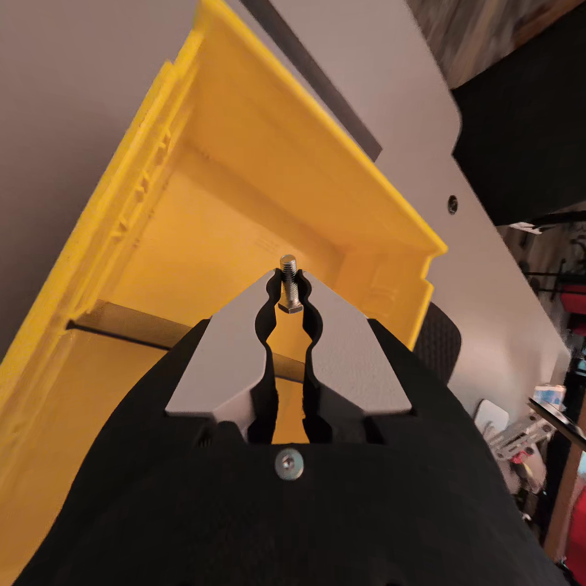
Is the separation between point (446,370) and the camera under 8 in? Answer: no
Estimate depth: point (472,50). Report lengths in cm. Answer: 155.9
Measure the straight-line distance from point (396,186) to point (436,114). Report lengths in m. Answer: 0.131
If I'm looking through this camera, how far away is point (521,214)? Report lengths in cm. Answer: 66.3
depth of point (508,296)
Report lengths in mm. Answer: 622
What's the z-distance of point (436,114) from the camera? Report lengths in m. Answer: 0.340
